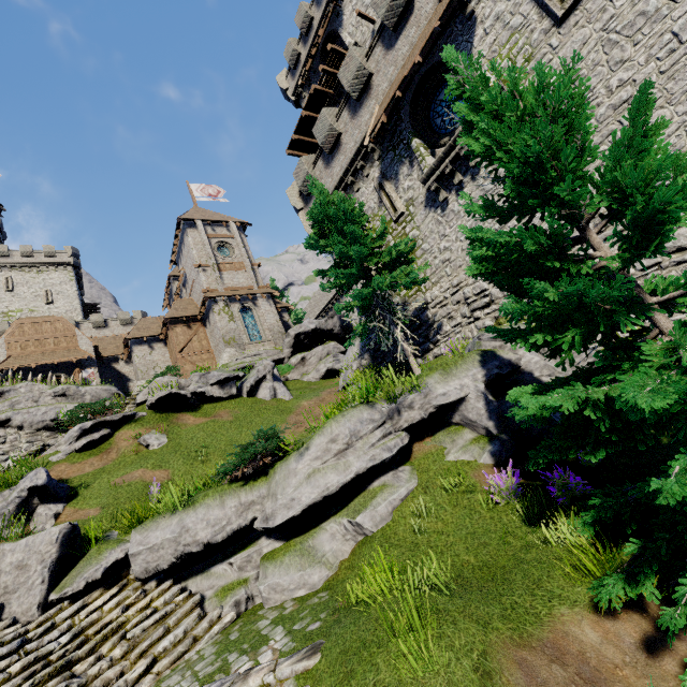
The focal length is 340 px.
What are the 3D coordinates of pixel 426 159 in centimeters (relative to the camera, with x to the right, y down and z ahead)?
(356, -788, 1471)

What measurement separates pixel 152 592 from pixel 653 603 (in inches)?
367

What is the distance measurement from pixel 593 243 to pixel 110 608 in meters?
11.3

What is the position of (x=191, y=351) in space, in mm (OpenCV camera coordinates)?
(-13577, 720, 30703)

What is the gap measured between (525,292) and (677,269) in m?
7.89

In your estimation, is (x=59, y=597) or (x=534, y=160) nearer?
(x=534, y=160)

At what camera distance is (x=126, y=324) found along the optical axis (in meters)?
46.2

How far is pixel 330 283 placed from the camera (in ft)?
41.8

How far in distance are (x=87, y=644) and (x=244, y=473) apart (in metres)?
4.07

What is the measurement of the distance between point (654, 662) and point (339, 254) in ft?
37.6

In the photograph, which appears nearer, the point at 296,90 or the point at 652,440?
the point at 652,440

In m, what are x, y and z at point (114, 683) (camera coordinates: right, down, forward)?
(-4.02, 5.95, 6.02)

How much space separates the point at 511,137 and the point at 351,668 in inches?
258

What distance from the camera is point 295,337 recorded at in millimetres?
28188

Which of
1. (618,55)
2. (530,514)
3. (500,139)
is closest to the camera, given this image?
(500,139)

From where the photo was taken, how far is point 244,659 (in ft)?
17.1

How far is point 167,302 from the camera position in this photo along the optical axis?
131 ft

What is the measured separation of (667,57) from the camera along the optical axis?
351 inches

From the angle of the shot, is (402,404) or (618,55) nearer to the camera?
(402,404)

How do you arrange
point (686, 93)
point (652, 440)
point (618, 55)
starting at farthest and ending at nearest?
point (618, 55), point (686, 93), point (652, 440)

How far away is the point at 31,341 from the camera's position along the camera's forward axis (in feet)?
91.4

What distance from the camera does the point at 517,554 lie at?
4.93 m

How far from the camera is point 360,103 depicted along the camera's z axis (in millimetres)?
16922
